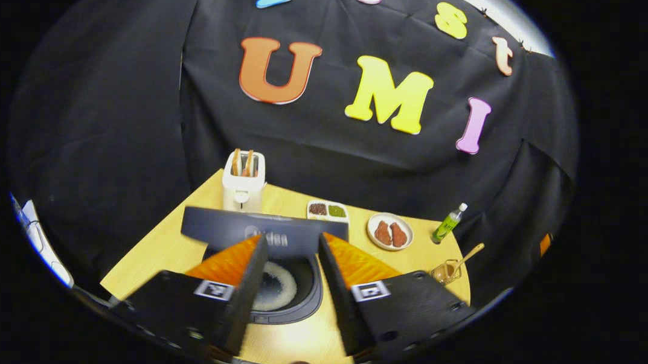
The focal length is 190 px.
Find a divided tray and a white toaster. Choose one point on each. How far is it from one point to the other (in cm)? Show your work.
Divided tray: at (327, 212), depth ≈ 63.6 cm
White toaster: at (243, 189), depth ≈ 48.2 cm
Offset across the image ≈ 27.1 cm
Depth offset = 63.6 - 48.2 = 15.4 cm
Straight-line distance = √(offset across the image² + depth offset²) = √(27.1² + 15.4²) = 31.2 cm
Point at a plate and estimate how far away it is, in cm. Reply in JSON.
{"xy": [391, 232], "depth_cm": 56.9}
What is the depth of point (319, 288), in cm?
25.4
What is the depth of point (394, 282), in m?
0.07
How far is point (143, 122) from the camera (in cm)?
56.8
